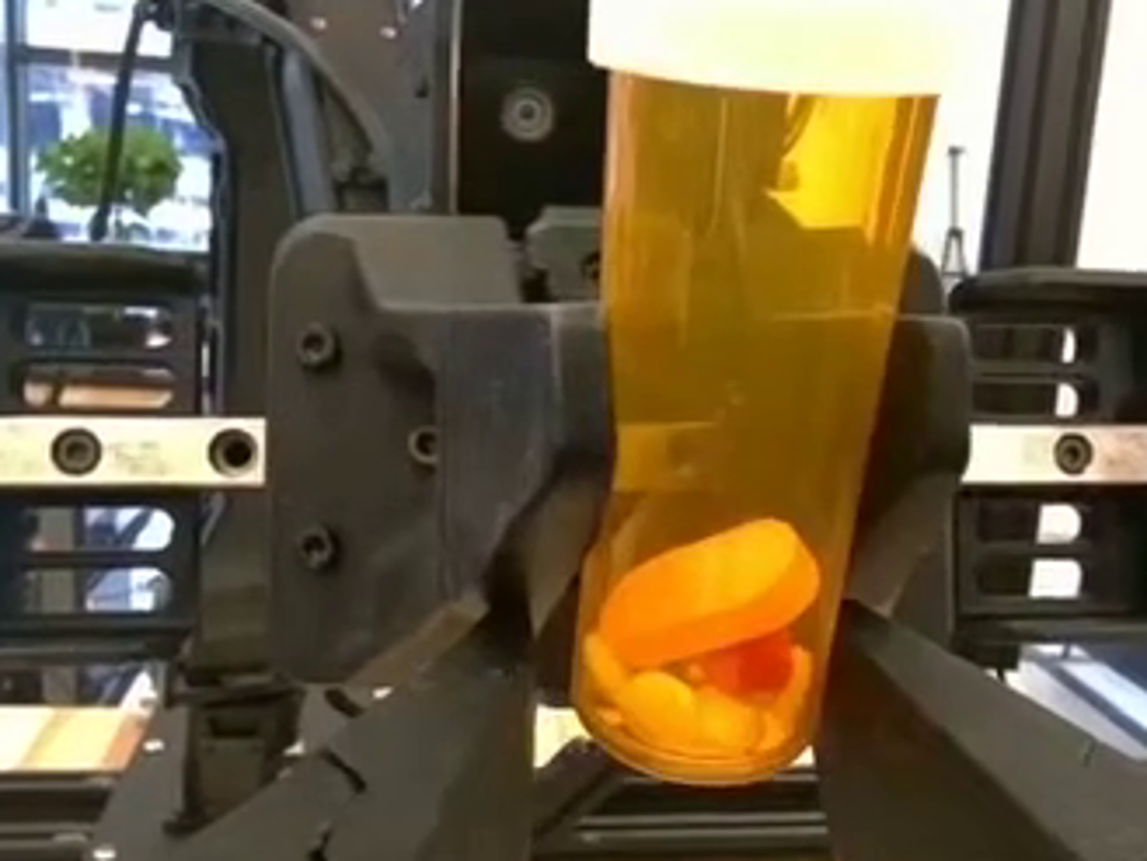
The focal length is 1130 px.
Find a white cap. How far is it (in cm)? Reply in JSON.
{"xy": [702, 22], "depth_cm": 7.4}
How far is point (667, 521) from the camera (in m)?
0.091
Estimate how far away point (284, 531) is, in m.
0.146
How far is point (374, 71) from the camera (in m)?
0.376
